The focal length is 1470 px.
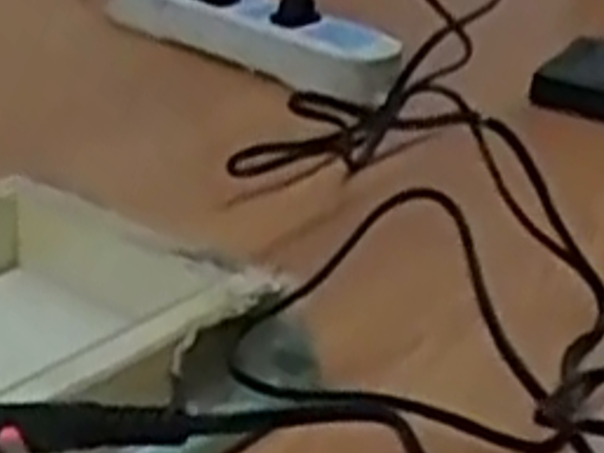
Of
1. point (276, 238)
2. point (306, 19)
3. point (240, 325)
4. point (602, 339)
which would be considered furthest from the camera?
point (306, 19)

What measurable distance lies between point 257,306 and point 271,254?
8.20 inches

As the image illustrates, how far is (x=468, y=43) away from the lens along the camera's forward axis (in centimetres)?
78.9

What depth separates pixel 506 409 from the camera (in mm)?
538

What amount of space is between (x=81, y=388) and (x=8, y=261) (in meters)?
0.124

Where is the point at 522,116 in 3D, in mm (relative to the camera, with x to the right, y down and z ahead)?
(124, -62, 831)

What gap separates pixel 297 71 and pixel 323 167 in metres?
0.124

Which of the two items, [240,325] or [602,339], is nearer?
[240,325]

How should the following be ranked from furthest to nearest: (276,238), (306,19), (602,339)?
(306,19) > (276,238) > (602,339)

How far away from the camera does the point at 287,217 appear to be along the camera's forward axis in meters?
0.716

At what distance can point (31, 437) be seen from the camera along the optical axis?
376 millimetres

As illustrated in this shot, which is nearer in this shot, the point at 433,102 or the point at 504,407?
the point at 504,407

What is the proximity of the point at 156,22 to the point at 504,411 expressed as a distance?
0.417 metres

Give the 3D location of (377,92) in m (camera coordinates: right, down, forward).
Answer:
(0.041, -0.074, 0.817)

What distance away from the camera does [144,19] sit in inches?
34.63

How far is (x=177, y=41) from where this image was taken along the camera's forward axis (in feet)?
2.859

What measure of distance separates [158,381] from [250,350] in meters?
0.040

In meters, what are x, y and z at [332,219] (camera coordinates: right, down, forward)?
(0.014, -0.003, 0.700)

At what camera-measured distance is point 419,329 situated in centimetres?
55.5

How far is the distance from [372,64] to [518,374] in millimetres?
310

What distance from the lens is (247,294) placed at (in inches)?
20.50

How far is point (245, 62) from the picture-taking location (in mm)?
845
